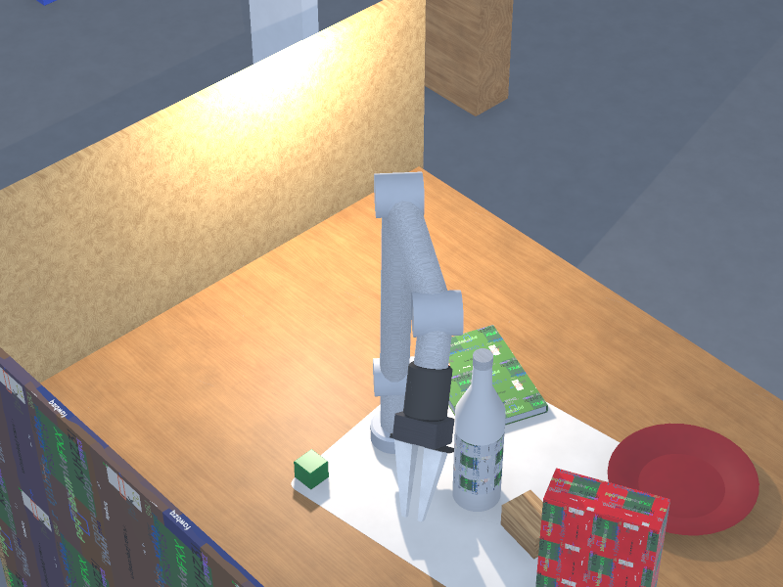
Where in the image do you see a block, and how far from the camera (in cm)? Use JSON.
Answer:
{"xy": [524, 520], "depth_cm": 257.4}

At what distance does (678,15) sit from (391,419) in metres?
2.834

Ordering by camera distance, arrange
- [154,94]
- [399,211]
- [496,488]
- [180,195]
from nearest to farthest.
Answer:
1. [399,211]
2. [496,488]
3. [180,195]
4. [154,94]

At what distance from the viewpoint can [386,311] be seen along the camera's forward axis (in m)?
2.497

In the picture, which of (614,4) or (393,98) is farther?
(614,4)

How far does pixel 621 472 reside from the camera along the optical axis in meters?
2.691

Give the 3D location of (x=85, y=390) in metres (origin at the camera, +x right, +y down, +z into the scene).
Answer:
(-0.514, 0.164, 2.850)

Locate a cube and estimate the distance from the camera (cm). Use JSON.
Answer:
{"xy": [311, 469], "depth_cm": 266.4}

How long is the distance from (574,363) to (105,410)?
2.606 ft

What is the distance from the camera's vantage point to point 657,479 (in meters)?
2.692

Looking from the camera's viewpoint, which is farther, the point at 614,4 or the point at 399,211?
the point at 614,4

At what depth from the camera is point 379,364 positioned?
265.3 centimetres

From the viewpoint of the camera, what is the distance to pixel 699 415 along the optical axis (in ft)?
9.202

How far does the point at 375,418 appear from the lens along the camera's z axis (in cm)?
275.2

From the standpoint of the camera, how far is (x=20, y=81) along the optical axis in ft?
16.165

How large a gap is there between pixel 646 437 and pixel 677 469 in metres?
0.073

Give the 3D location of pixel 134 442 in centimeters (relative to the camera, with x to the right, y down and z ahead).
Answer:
(-41.8, 24.3, 276.1)

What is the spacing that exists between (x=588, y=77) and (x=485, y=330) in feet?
7.077

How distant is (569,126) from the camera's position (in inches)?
187.28
